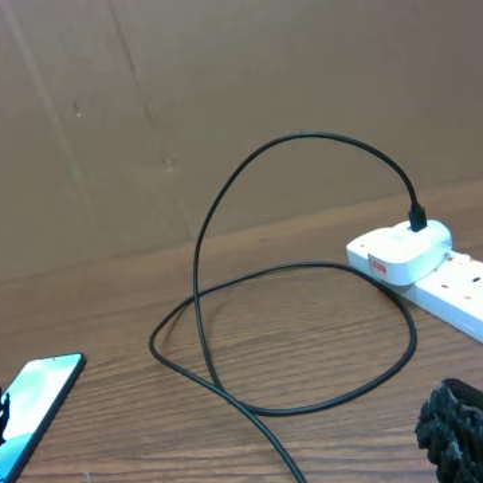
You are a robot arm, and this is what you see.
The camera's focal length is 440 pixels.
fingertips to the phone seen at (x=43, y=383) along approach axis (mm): 261
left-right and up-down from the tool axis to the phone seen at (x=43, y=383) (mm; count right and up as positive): (-180, -238)
